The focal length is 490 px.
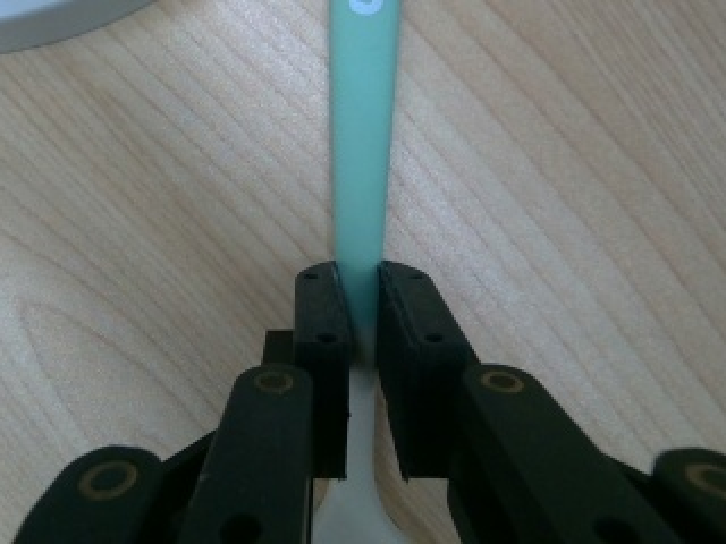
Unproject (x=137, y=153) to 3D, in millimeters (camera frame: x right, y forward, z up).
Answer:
(-50, 105, 26)

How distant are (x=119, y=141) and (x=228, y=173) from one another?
25 mm

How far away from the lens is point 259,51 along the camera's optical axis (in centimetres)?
10.6

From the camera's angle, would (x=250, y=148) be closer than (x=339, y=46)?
No

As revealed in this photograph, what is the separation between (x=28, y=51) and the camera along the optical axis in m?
0.101

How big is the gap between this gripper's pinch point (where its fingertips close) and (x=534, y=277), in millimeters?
41

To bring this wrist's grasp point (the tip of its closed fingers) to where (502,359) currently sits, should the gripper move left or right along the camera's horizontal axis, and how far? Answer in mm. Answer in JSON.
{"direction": "right", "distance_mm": 34}

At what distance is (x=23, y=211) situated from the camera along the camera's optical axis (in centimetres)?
10.3

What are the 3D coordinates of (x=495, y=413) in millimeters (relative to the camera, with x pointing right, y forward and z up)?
(17, 65, -18)

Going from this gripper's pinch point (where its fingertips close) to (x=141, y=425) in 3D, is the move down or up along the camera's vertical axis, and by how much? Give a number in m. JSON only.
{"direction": "down", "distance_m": 0.029}

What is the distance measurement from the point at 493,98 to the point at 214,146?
0.063 meters

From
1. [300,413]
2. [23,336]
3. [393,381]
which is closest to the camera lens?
[300,413]

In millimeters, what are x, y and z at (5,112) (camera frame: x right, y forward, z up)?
(-79, 101, 35)

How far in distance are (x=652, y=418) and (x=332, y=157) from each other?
3.80 inches

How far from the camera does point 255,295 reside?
0.110m

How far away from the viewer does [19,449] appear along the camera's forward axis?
0.107 m

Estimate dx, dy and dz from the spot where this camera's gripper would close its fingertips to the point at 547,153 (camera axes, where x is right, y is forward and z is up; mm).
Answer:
(43, 1, 33)

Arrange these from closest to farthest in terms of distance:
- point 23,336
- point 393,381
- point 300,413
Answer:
point 300,413 → point 393,381 → point 23,336

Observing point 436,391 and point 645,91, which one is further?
point 645,91

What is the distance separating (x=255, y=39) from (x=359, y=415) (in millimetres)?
83

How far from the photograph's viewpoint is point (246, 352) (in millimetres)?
111

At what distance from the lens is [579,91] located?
0.373 feet

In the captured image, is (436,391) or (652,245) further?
(652,245)

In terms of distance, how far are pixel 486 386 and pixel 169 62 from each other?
0.092m

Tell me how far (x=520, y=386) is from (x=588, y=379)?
5.9 centimetres

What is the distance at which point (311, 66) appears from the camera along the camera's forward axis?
0.352ft

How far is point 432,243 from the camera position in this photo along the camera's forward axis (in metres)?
0.114
